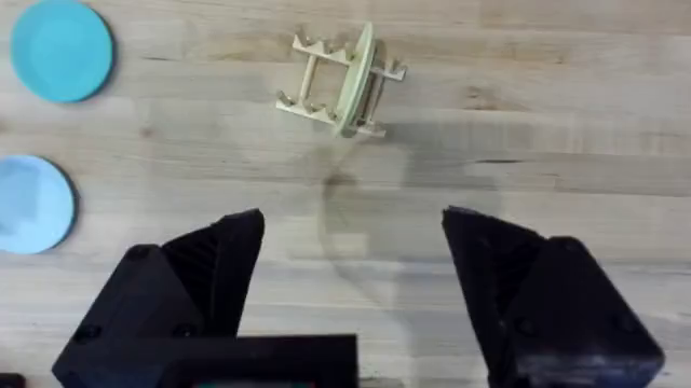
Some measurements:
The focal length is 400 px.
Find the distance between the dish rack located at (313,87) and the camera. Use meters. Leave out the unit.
0.449

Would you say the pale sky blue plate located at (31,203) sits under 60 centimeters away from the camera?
Yes.

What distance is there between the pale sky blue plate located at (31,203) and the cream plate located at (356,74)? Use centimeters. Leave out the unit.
40.9

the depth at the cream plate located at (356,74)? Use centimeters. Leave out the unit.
33.6

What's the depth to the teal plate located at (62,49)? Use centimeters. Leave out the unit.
44.5

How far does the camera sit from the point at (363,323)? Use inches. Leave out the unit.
18.4

